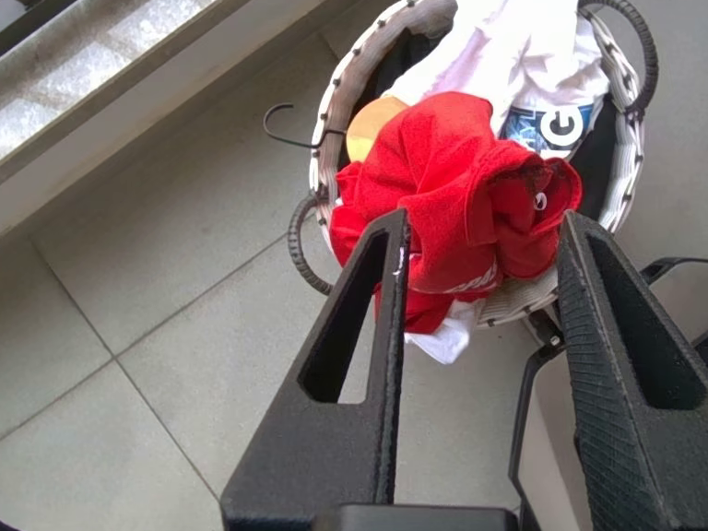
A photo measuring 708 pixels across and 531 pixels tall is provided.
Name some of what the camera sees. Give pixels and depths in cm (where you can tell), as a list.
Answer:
- laundry basket (332,113): 68.5 cm
- red garment (449,182)
- white garment (521,34): 62.0 cm

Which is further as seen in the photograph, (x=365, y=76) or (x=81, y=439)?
(x=81, y=439)

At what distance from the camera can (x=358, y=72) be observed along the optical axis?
2.271ft

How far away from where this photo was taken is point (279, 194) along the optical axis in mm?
1079

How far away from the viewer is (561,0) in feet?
1.972

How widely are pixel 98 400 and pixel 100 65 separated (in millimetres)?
619

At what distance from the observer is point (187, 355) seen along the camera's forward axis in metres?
1.119

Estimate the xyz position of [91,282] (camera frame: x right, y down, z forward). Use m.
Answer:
(-0.454, 0.029, 1.121)

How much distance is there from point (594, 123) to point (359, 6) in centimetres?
54.8

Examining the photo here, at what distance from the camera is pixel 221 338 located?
111.1 centimetres

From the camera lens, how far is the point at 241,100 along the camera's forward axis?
3.500 ft

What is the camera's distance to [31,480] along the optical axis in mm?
1160

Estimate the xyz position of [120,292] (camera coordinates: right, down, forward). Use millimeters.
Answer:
(-405, 47, 1119)

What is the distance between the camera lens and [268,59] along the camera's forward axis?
1038 mm

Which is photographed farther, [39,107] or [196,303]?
[196,303]

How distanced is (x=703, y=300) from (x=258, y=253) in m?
0.717

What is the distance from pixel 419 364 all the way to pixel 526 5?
646 millimetres
